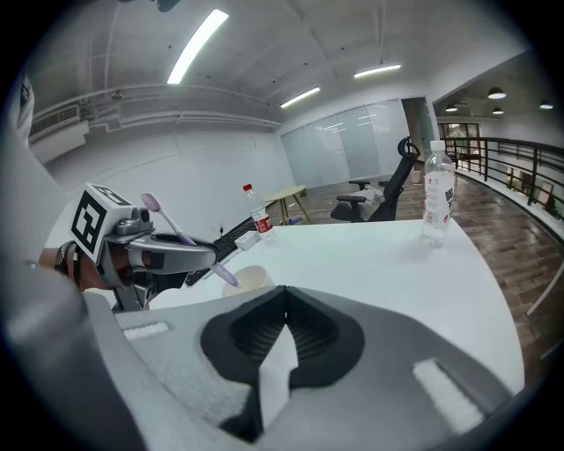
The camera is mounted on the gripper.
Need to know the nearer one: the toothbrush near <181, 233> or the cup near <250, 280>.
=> The toothbrush, by the look of it.
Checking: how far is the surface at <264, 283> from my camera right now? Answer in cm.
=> The depth is 18.1 cm.
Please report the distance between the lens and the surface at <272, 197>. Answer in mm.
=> The depth is 1671 mm.
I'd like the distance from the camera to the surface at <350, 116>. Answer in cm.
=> That's 327.6 cm.
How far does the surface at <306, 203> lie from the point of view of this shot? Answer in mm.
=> Estimated at 3434 mm.
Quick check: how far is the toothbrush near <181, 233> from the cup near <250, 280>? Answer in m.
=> About 0.133 m, straight-line.
